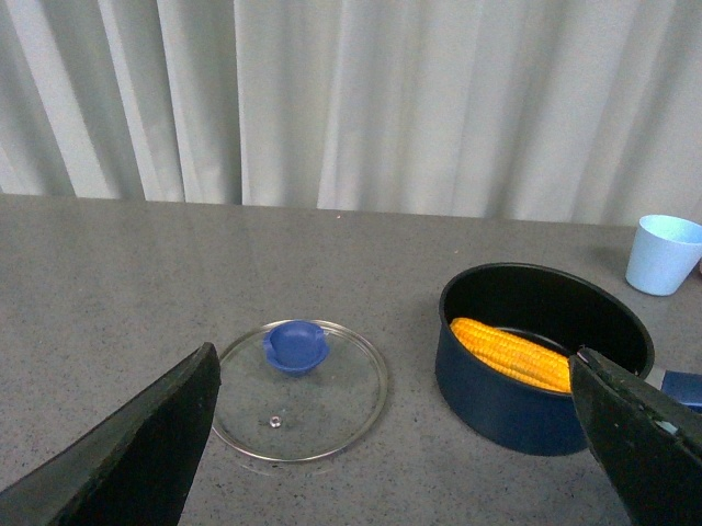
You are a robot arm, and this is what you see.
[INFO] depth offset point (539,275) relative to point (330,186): -288 millimeters.
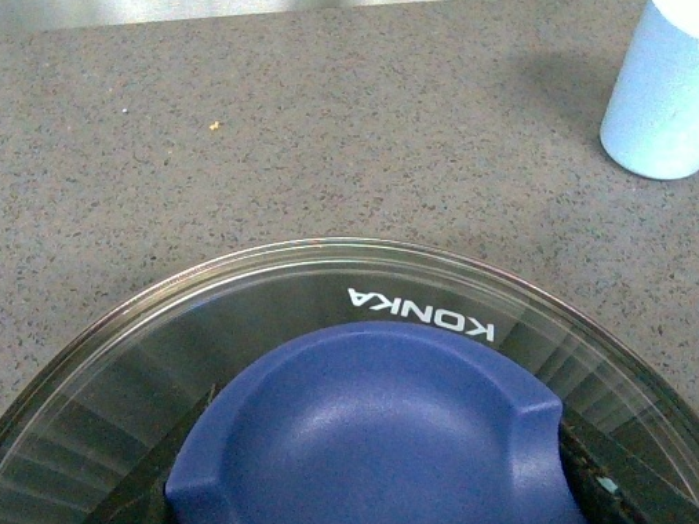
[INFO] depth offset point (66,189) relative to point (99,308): 44 millimeters.
